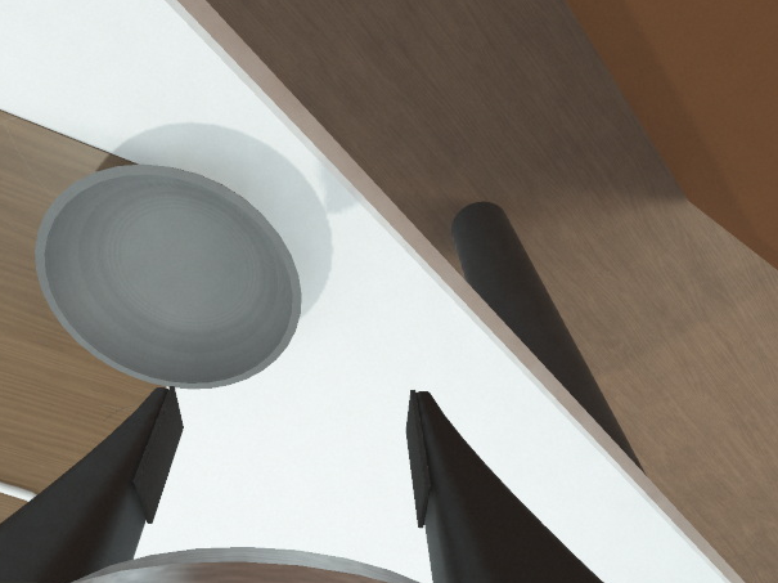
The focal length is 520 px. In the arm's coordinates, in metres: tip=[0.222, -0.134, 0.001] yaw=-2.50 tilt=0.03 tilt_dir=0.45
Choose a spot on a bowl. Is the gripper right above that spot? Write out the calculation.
Bowl: at (167, 277)
Where the gripper would land: (317, 247)
Error right in the picture ≈ -0.054 m
Error up in the picture ≈ -0.012 m
Picture right, in the arm's axes = (cos(yaw), sin(yaw)) = (cos(-2.50), sin(-2.50)) = (-0.801, -0.598)
Picture up, in the arm's axes = (-sin(yaw), cos(yaw)) = (0.598, -0.801)
Move = error right × picture right + error up × picture up = -0.054 × (-0.801, -0.598) + (-0.012) × (0.598, -0.801) = (0.036, 0.042) m
Target = tip + move = (0.222, -0.134) + (0.036, 0.042) = (0.258, -0.092) m
Distance to move = √(0.036² + 0.042²) = 0.055 m
Lined up (within 0.02 m)? 0.055 ≥ 0.02, so no
